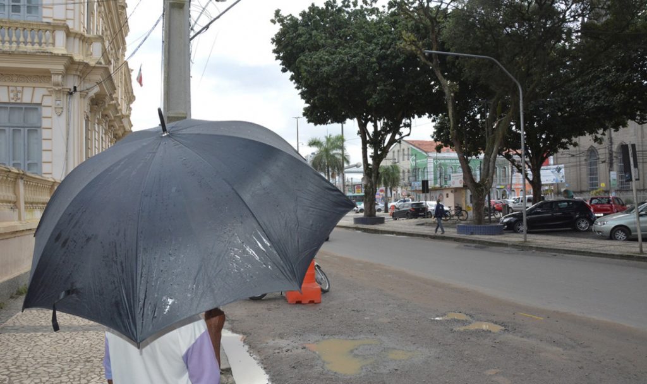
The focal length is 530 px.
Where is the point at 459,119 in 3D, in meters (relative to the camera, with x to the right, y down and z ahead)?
(8.21, -4.36, 32.00)

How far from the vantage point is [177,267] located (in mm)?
2080

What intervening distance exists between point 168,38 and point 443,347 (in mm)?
4840

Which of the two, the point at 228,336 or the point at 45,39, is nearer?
the point at 228,336

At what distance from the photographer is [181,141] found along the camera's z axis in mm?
2430

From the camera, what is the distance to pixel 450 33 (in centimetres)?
2066

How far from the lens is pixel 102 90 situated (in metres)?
15.8

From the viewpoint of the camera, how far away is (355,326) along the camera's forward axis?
6961 millimetres

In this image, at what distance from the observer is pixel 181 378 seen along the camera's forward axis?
2.21 metres

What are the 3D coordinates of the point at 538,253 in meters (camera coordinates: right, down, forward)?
(6.59, 1.89, 16.27)

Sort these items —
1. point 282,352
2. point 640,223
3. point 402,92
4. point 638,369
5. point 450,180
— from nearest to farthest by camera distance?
point 638,369
point 282,352
point 640,223
point 402,92
point 450,180

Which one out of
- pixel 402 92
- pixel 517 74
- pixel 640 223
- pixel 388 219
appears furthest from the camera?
pixel 388 219

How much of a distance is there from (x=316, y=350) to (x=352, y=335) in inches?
28.0

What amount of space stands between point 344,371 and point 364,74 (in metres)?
23.3

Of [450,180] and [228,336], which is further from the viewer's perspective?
[450,180]

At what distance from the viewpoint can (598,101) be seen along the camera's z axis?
2598 centimetres

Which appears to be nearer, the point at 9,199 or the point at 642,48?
the point at 9,199

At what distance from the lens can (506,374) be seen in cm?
493

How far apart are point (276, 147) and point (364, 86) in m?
25.7

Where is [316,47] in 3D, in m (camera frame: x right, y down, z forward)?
(-0.36, -7.74, 28.45)

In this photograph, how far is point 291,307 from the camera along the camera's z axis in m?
8.41

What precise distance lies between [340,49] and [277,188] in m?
25.7

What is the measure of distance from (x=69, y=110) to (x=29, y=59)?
1626 millimetres
